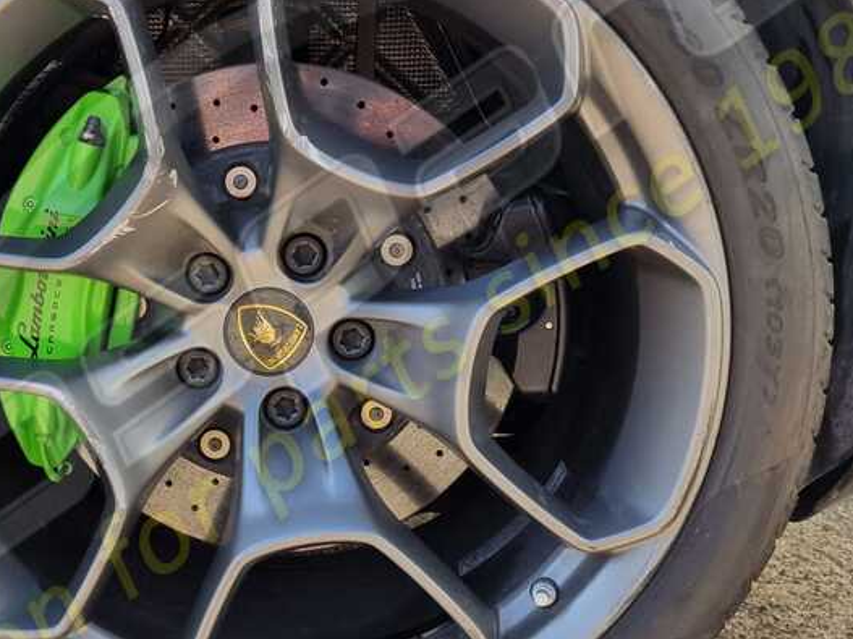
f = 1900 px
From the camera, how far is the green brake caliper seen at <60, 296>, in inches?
48.9 inches

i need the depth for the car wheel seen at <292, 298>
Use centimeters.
117.9 centimeters

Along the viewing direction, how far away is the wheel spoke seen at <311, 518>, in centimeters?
118.3 centimeters

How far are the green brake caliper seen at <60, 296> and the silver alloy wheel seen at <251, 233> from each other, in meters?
0.147 meters

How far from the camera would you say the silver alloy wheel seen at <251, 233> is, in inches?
46.0 inches

